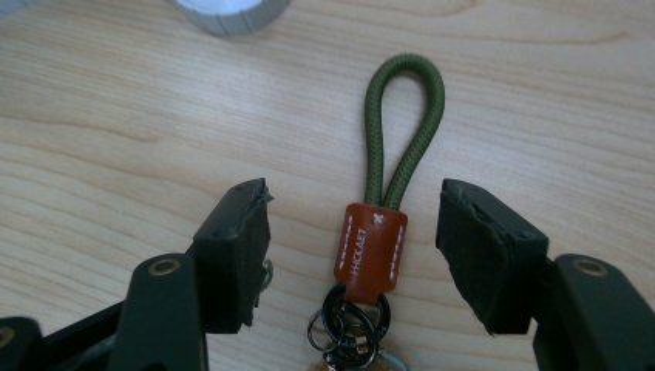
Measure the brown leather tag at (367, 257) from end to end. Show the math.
Actual size ~ 3.8 cm
Edges: (359, 302), (378, 207)
Size in the image = sqrt((378 - 359)**2 + (302 - 207)**2) = 97 px
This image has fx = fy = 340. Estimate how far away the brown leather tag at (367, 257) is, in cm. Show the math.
Depth = focal length * actual size / size in the image = 340 * 3.8 / 97 = 13.3 cm
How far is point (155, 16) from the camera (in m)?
0.15
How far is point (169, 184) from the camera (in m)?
0.15
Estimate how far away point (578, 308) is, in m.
0.05
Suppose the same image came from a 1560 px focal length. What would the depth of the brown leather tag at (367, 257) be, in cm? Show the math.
Depth = focal length * actual size / size in the image = 1560 * 3.8 / 97 = 61.1 cm
